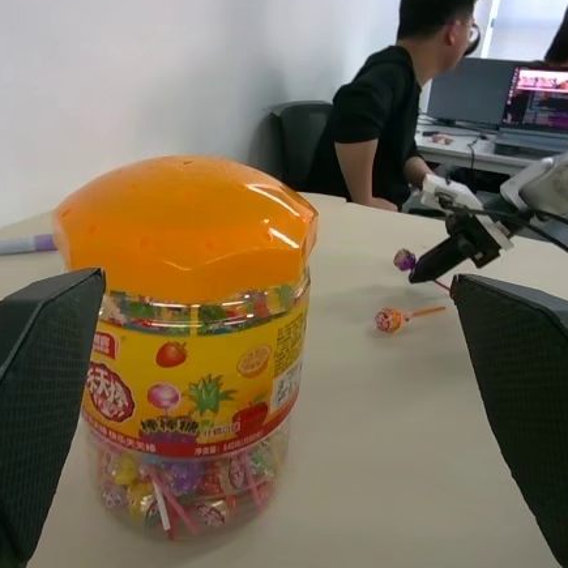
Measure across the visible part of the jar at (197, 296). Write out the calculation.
Actual span: about 18.8 cm
Opposite edges: (176, 157), (232, 527)
Span in the image = sqrt((232 - 176)^2 + (527 - 157)^2) = 374 px
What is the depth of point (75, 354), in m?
0.086
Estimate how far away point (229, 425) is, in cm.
22.6
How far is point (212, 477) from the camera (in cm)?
24.3
